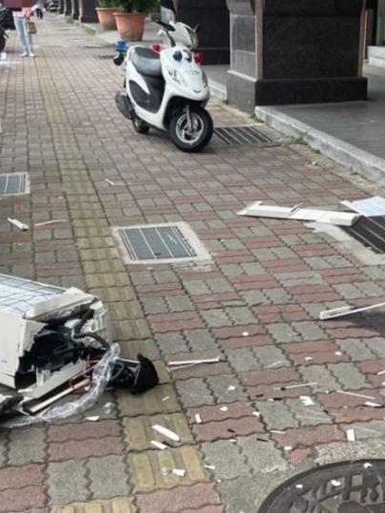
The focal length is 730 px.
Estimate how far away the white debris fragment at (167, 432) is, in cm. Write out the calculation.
Opposite edges: (152, 424), (180, 441)
Actual size ≈ 14.2 cm
Apparent size = √((180 - 152)² + (441 - 424)²) = 33 px
Depth = focal length · actual size / apparent size = 730 · 14.2 / 33 = 314.1 cm
